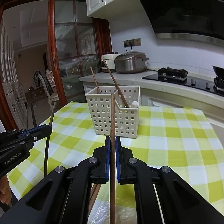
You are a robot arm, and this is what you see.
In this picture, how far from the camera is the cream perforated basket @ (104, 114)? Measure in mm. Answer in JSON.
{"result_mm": 313}

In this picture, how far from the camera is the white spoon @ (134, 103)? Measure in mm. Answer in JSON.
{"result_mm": 268}

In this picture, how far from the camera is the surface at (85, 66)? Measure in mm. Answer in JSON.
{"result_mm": 1356}

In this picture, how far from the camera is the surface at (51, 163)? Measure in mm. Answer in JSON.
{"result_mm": 256}

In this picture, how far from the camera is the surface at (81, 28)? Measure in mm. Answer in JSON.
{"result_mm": 1081}

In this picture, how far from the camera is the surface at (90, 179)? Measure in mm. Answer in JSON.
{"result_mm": 63}

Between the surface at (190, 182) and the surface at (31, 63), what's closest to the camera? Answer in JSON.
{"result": "surface at (190, 182)"}

